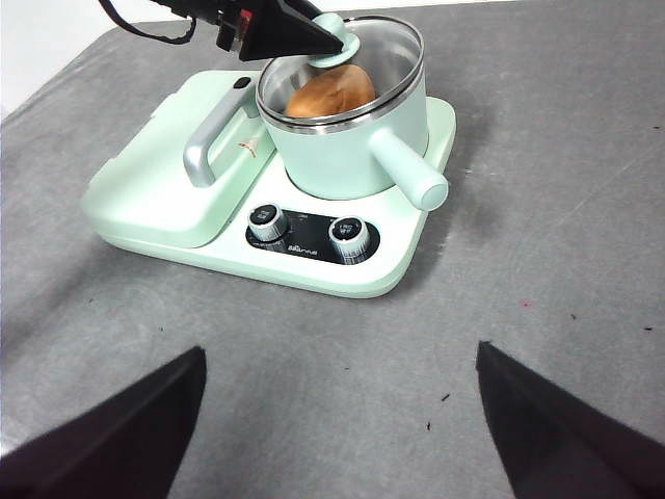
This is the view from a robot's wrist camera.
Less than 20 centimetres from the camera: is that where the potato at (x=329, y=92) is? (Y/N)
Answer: N
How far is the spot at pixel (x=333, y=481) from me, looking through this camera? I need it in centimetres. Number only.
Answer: 34.8
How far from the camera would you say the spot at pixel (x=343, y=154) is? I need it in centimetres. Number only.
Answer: 40.3
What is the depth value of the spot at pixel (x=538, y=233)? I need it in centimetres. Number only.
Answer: 44.2
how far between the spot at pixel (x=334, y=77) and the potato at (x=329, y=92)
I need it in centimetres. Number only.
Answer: 1.4
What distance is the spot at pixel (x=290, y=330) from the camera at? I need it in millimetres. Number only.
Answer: 439
